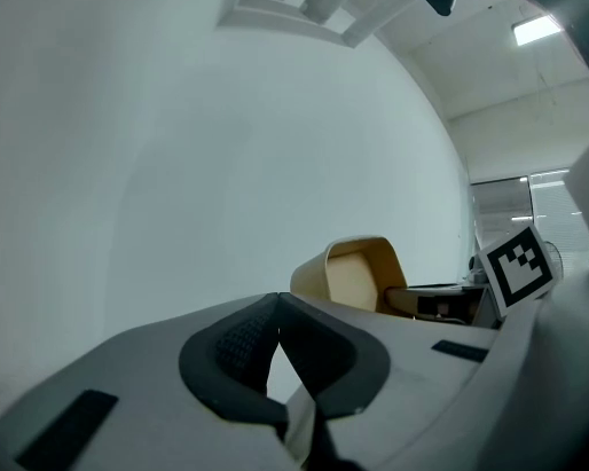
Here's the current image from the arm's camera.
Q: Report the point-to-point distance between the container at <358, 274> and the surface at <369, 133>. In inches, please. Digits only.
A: 24.8
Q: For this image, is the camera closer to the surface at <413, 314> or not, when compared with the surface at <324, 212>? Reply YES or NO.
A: YES
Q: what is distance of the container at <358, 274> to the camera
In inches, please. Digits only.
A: 8.7
